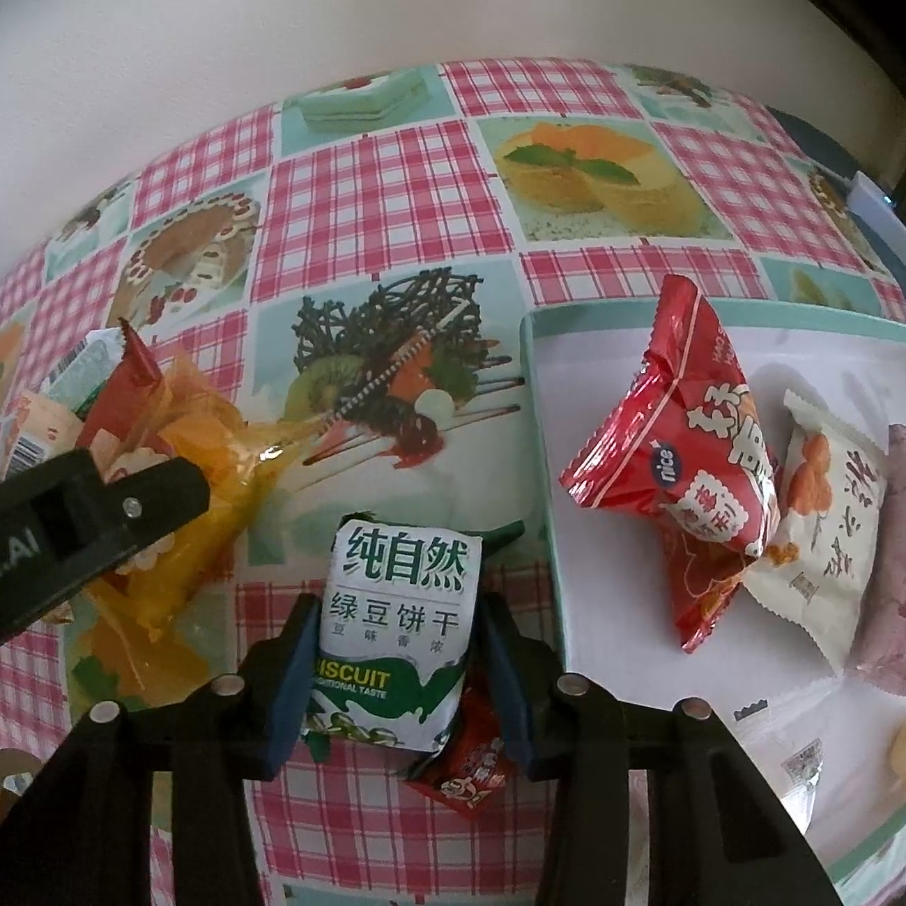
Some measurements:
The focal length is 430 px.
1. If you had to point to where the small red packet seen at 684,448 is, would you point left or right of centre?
right
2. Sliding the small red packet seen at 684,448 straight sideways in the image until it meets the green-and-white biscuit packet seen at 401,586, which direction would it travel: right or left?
left
